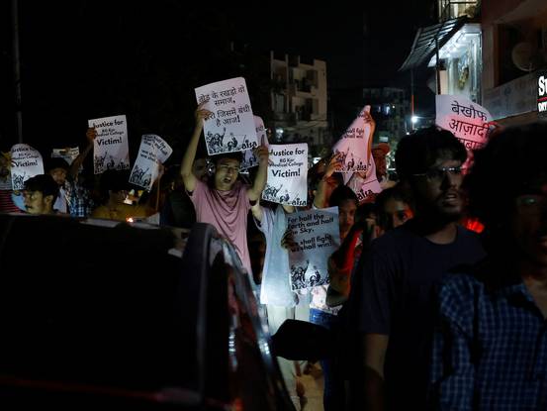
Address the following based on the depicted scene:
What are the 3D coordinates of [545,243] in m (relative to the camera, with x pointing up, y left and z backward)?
(-0.11, -0.83, -2.23)

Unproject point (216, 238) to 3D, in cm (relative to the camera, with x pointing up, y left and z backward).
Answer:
(-13, 22, -283)

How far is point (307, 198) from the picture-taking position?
28.9 ft

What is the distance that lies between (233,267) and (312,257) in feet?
13.2

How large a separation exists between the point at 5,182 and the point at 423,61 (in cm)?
2439

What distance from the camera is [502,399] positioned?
2176 mm

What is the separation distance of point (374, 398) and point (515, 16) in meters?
20.2

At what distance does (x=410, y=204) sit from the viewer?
15.1 ft

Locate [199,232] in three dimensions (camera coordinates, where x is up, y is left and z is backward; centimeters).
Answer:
(-9, 26, -259)

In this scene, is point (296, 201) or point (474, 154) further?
point (296, 201)

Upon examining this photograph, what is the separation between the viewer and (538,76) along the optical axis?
684 inches

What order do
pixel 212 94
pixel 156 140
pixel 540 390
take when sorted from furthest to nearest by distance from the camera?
pixel 156 140 → pixel 212 94 → pixel 540 390

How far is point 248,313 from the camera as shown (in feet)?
8.61

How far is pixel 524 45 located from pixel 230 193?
50.9 feet

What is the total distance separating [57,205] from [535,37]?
15.7 m

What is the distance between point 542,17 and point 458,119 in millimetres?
15046

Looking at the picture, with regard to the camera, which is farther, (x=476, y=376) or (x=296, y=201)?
(x=296, y=201)

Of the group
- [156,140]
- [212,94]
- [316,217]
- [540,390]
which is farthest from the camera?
[156,140]

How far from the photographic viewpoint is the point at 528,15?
2091cm

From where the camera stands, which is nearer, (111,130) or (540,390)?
(540,390)

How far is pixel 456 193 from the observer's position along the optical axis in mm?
3137

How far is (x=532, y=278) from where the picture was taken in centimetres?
231

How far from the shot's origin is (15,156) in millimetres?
10758
